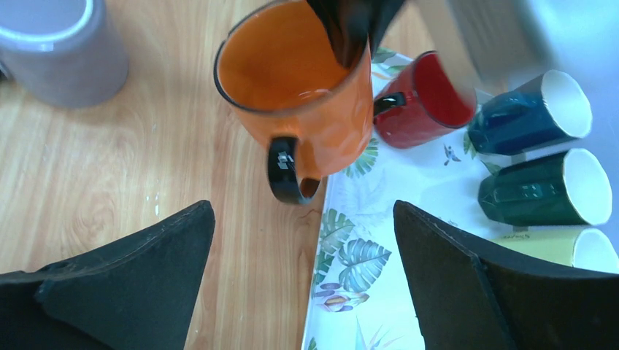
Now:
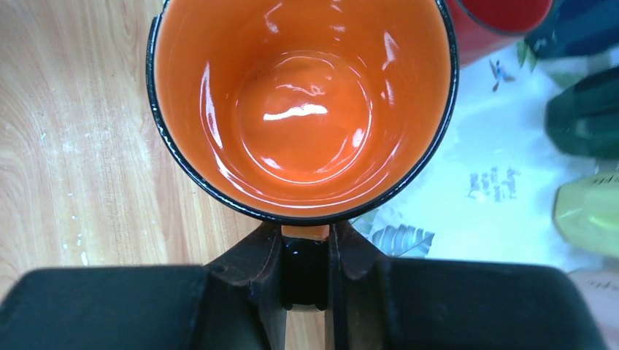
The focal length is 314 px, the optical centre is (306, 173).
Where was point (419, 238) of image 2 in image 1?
[380, 252]
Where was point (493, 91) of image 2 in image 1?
[445, 165]
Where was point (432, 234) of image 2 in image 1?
[390, 252]
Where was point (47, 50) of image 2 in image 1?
[170, 78]
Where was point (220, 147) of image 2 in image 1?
hidden
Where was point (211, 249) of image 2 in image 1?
[238, 224]
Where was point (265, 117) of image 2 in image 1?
hidden
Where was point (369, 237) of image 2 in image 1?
[346, 243]
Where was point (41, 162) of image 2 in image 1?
[148, 142]
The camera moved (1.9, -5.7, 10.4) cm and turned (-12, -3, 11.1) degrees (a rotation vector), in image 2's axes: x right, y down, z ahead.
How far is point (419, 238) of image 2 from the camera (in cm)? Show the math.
Same point in image 1: (380, 252)
Lens distortion: small
Corrected for the turn = (380, 252) rotated by (12, 3, -11.1) degrees = (403, 169)
Disparity in y = 169 - 238 = -69 px
Pixels from centre = 169 - 173 = -4 px
Depth = (focal length * move down - pixels from centre * move ahead) / disparity = (314 * (-5.7) - (-4) * 10.4) / (-69) = (-1789.8 - (-41.6)) / (-69) = -1748.2 / (-69) = 25.3 cm
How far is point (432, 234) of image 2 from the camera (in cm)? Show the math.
Same point in image 1: (390, 252)
Lens distortion: small
Corrected for the turn = (390, 252) rotated by (12, 3, -11.1) degrees = (413, 167)
Disparity in y = 167 - 234 = -67 px
Pixels from centre = 167 - 173 = -6 px
Depth = (focal length * move down - pixels from centre * move ahead) / disparity = (314 * (-5.7) - (-6) * 10.4) / (-67) = (-1789.8 - (-62.4)) / (-67) = -1727.4 / (-67) = 25.8 cm
